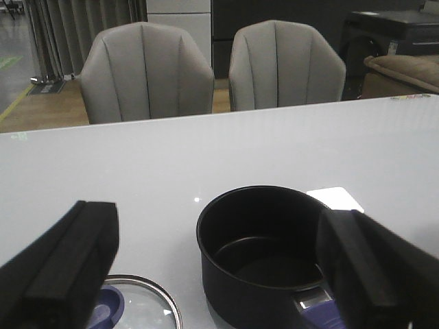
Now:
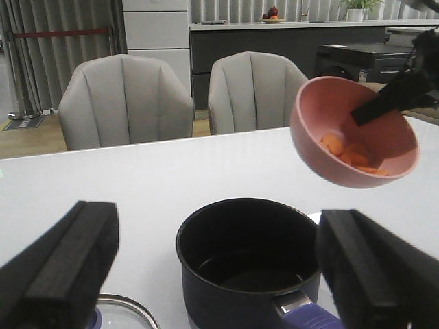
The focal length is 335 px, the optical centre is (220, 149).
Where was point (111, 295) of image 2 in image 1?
[132, 275]
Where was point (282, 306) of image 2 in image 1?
[302, 302]
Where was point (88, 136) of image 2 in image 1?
[109, 108]
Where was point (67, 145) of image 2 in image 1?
[89, 116]
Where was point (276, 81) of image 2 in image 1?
[300, 53]
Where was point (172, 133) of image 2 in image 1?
[192, 105]
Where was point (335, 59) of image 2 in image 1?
[364, 28]
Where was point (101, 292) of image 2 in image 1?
[123, 271]
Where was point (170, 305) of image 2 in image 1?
[189, 288]
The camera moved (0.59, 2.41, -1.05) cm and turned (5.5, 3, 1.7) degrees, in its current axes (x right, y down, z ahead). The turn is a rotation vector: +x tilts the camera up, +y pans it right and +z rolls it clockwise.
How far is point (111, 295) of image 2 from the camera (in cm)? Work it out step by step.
Same point in image 1: (132, 275)
Lens distortion: small
Corrected for the turn = (132, 275) rotated by (-5.5, -3, -1.7) degrees = (113, 319)
Disparity in y = 319 - 295 = 24 px
Pixels from centre = 319 - 149 = 170 px
Depth = (focal length · move down - pixels from centre · move ahead) / disparity = (335 · 2.41 - 170 · (-1.05)) / 24 = (807.35 - (-178.5)) / 24 = 985.85 / 24 = 41.1 cm
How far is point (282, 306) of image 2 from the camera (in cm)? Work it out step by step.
Same point in image 1: (302, 302)
Lens distortion: small
Corrected for the turn = (302, 302) rotated by (-5.5, -3, -1.7) degrees = (292, 338)
Disparity in y = 338 - 306 = 32 px
Pixels from centre = 338 - 149 = 189 px
Depth = (focal length · move down - pixels from centre · move ahead) / disparity = (335 · 2.41 - 189 · (-1.05)) / 32 = (807.35 - (-198.45)) / 32 = 1005.8 / 32 = 31.4 cm
